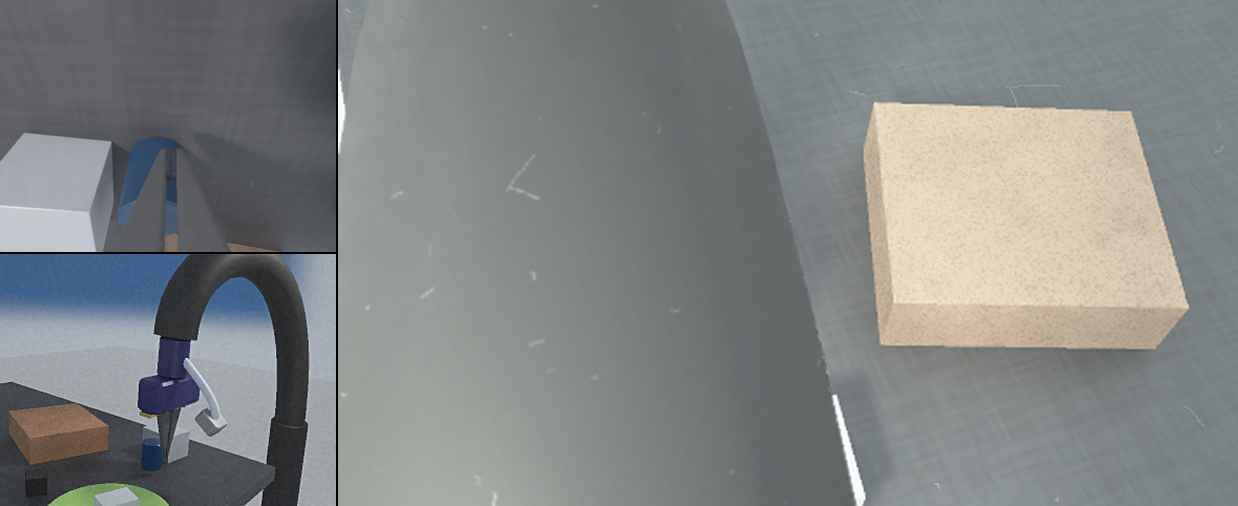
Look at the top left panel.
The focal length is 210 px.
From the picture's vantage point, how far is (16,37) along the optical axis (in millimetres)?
105

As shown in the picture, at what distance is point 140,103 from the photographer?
0.128 metres

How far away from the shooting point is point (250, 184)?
0.577 feet

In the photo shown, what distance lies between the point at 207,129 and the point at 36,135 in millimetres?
114

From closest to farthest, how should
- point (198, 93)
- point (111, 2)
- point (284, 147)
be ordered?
point (111, 2) → point (198, 93) → point (284, 147)

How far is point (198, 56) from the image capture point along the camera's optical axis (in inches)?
4.34

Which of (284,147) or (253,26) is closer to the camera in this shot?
(253,26)

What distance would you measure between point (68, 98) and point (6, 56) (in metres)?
0.035

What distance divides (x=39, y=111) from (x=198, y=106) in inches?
3.84

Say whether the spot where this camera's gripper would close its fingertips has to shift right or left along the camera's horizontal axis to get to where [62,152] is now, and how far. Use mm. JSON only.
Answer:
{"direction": "left", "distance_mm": 67}

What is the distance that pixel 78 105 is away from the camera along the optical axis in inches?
5.08

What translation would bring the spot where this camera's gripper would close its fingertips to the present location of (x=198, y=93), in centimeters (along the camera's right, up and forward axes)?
(1.6, 3.2, 1.6)

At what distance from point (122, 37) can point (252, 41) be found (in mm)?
64

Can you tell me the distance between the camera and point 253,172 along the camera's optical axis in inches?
6.57

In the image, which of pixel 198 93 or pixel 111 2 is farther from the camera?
pixel 198 93

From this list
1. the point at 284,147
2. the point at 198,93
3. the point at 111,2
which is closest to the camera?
the point at 111,2

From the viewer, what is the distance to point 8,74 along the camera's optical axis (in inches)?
4.60

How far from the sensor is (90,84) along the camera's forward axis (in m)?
0.121

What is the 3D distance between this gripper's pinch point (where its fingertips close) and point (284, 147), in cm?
9.0

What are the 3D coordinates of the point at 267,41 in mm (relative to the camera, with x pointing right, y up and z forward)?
(49, 42, 106)

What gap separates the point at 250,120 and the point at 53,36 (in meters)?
0.119

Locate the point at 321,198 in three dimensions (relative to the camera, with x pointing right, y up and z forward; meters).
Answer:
(0.135, -0.063, 0.188)

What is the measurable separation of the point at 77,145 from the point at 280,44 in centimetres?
13.1

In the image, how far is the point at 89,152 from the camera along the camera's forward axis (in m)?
0.137

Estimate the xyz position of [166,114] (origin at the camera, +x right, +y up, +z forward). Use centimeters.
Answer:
(-0.1, 0.7, 13.3)

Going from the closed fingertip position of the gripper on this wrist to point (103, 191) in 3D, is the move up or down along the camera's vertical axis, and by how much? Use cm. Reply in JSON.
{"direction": "down", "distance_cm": 2.9}

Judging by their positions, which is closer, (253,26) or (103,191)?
(253,26)
